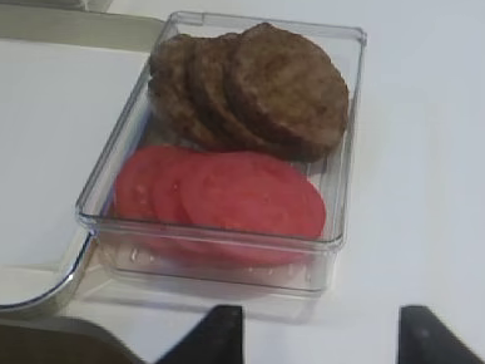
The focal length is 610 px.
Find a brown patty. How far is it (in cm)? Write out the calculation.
Position in the image: (286, 87)
Endpoints: (233, 53), (345, 128)
Apparent size = sqrt((345 - 233)**2 + (128 - 53)**2) = 135 px
Physical size ~ 8.1 cm
Distance = focal length * physical size / apparent size = 610 * 8.1 / 135 = 36.6 cm
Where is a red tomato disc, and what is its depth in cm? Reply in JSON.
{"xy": [250, 192], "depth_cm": 33.4}
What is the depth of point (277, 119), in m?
0.352
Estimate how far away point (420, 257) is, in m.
0.345
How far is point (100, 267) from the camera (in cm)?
32.5
